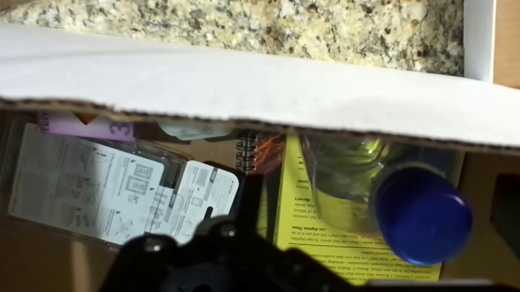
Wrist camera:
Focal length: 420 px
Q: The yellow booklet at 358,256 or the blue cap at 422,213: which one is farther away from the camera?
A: yellow booklet
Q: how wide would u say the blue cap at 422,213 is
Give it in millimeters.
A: 29
